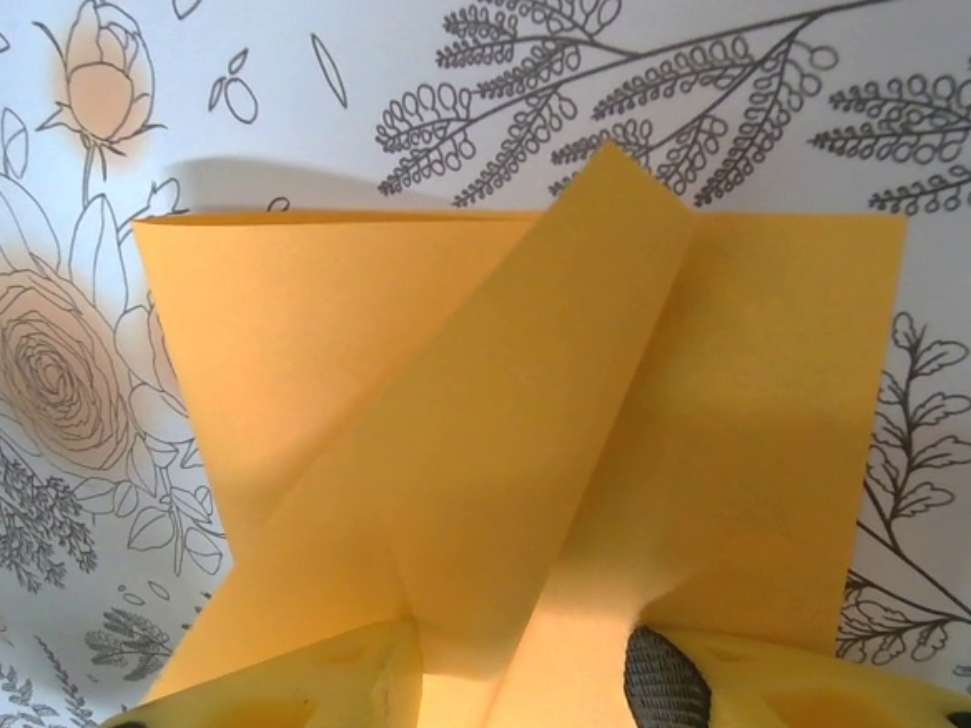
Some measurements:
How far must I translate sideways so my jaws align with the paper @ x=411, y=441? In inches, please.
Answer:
left: 0.6
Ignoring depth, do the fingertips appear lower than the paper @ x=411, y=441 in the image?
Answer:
yes
